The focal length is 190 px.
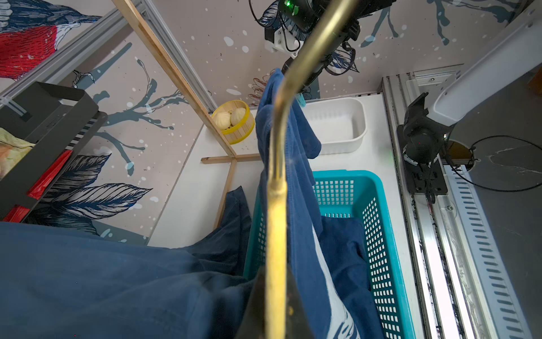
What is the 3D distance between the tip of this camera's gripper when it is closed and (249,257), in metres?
0.30

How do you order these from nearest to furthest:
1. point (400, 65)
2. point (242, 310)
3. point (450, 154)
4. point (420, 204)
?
point (242, 310), point (420, 204), point (450, 154), point (400, 65)

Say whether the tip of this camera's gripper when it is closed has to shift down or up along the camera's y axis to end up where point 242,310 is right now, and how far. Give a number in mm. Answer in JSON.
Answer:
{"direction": "down", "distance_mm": 44}

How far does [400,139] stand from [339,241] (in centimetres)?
32.1

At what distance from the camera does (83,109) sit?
14.20 inches

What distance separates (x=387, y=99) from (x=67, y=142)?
2.633 ft

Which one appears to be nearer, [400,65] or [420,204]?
[420,204]

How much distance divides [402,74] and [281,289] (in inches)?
31.63

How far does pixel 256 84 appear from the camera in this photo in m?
0.79

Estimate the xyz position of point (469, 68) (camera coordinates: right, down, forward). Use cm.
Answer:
(31.5, -14.4, 30.0)

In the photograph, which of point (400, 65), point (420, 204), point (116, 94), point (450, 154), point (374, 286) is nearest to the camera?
point (374, 286)

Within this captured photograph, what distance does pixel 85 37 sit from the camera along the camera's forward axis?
46.9 centimetres

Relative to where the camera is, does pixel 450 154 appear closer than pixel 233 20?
Yes

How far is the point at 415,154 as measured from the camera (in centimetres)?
44.0

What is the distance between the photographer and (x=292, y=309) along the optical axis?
6.4cm

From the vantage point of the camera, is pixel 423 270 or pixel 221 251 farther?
pixel 221 251

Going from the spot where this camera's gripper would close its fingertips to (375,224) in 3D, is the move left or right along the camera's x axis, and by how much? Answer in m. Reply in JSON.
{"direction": "right", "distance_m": 0.204}

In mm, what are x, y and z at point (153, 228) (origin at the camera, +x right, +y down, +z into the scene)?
(-402, 205, 660)

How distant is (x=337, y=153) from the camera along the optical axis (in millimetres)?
562

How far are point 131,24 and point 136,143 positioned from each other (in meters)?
0.40

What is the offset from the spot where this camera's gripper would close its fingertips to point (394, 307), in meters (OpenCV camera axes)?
(0.187, 0.149, 0.191)

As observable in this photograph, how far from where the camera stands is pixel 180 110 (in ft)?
2.62

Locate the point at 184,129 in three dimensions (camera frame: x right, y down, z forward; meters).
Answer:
(-0.363, -0.145, 0.814)

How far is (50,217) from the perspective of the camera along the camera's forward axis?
17.52 inches

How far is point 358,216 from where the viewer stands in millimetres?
449

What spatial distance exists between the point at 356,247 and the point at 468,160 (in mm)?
331

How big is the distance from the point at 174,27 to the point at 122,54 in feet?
0.64
